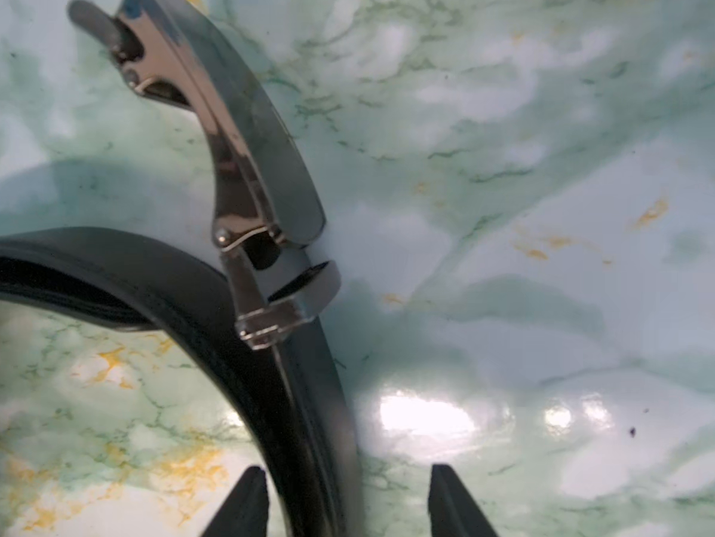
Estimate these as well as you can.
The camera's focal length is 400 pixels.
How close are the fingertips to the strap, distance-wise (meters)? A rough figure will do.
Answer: 0.08
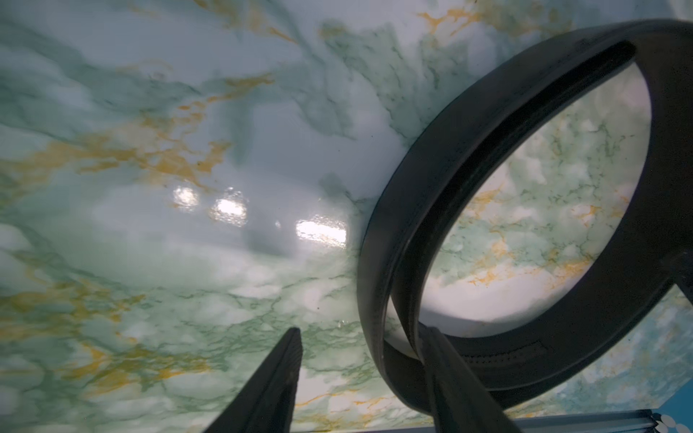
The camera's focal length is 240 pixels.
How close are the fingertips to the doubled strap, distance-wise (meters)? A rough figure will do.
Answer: 0.16
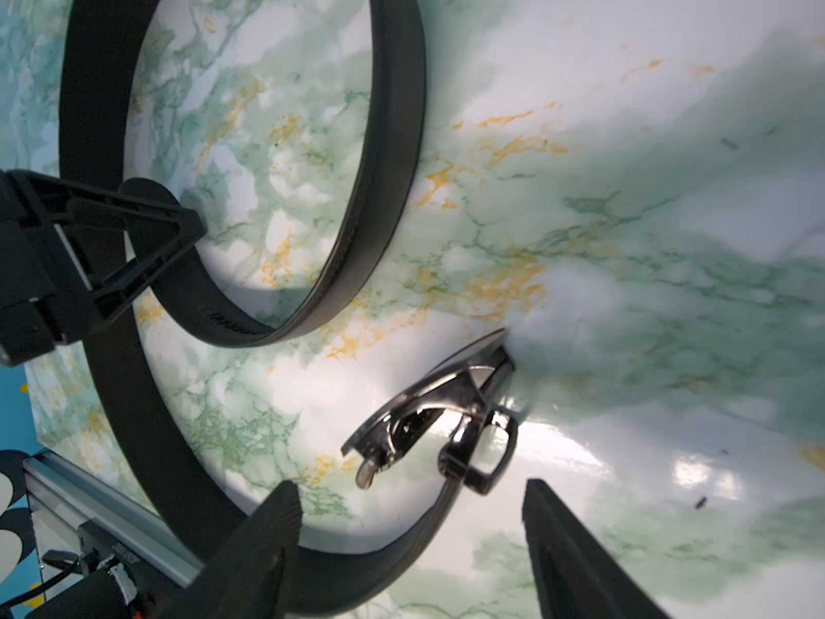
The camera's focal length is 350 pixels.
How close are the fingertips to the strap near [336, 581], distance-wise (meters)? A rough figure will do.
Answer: 0.11
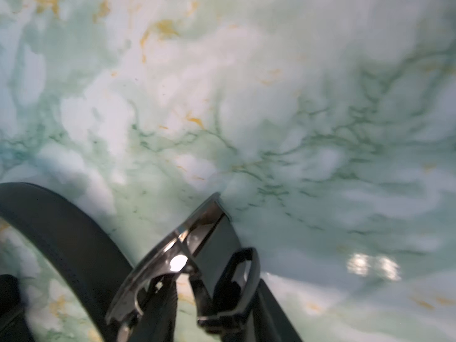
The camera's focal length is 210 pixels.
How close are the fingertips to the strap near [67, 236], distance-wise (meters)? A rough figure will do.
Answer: 0.09
